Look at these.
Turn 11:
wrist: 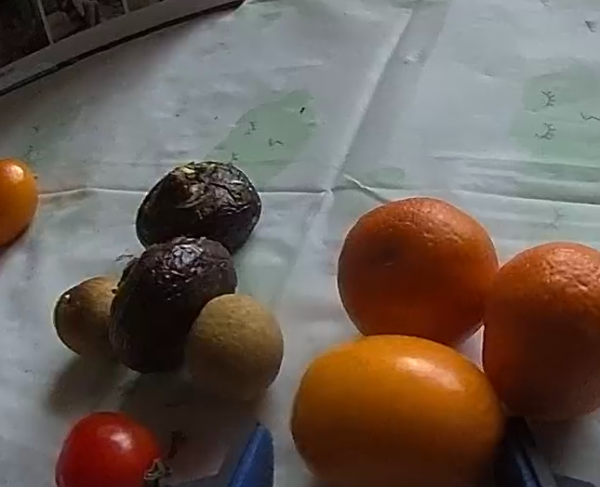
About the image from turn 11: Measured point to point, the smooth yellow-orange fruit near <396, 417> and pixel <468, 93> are 162 millimetres apart.
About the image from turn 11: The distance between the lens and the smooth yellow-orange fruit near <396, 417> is 99 millimetres.
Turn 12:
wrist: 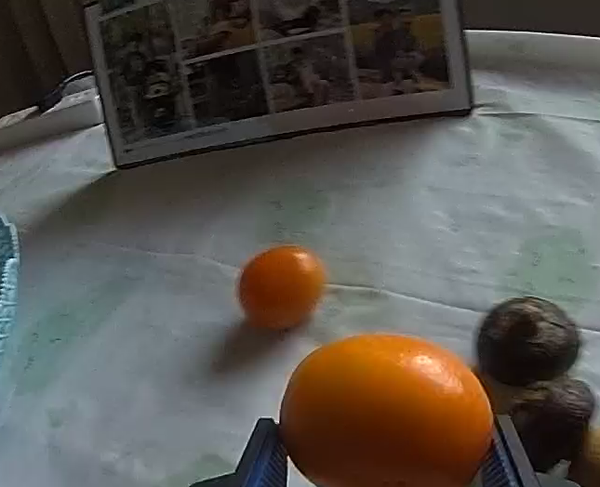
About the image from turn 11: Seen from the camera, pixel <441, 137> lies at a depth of 204 millimetres.
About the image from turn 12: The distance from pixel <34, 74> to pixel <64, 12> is 157 millimetres.
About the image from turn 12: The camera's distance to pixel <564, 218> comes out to 279 millimetres.
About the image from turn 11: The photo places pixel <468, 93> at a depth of 221 millimetres.
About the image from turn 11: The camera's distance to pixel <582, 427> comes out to 115 millimetres.
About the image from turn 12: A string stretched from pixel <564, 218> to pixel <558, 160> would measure 59 millimetres.
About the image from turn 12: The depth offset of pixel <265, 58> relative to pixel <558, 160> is 94 millimetres.
